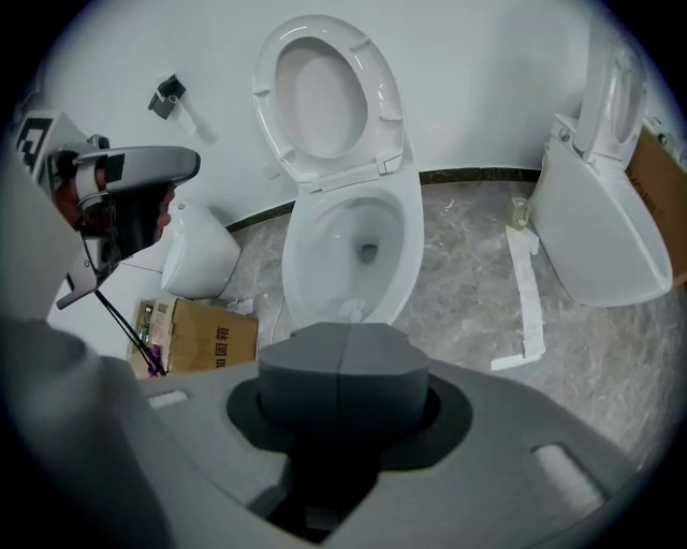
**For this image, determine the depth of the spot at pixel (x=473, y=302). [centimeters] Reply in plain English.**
Measured from the camera, the spot at pixel (x=473, y=302) is 53.4 centimeters away.

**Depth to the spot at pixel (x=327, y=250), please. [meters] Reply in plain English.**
The camera sees the spot at pixel (x=327, y=250) at a depth of 0.547 meters.

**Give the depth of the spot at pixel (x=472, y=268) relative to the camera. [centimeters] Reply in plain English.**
Relative to the camera, the spot at pixel (x=472, y=268) sits at a depth of 58.0 centimeters.

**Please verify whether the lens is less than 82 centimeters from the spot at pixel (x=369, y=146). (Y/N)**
Y

